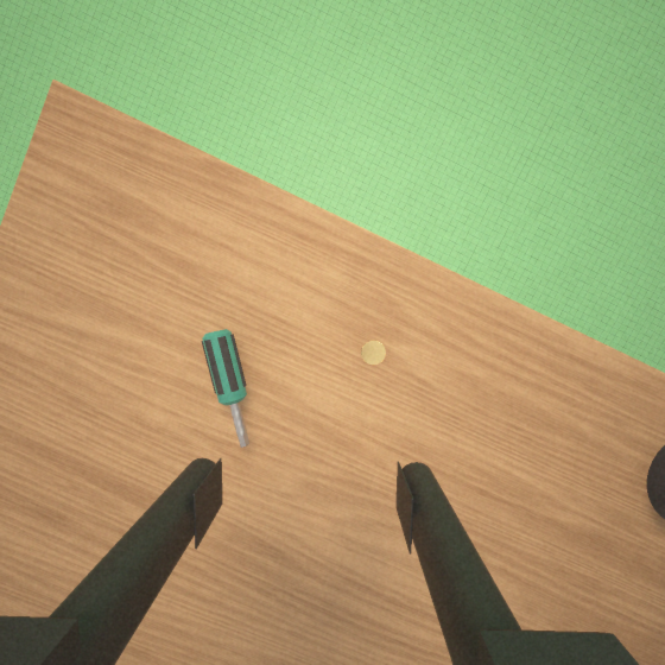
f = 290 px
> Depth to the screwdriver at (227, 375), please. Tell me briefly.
About 216 millimetres from the camera.
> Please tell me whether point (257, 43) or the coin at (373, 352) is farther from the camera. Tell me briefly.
Point (257, 43) is further away.
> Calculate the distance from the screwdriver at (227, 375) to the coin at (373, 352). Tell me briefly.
Straight line: 116 millimetres.
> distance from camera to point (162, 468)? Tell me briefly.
Roughly 245 millimetres from the viewpoint.
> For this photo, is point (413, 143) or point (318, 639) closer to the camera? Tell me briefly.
I'd say point (318, 639).
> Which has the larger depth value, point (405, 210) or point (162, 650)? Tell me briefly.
Point (405, 210).
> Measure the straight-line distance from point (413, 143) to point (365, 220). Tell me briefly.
Somewhere around 257 millimetres.
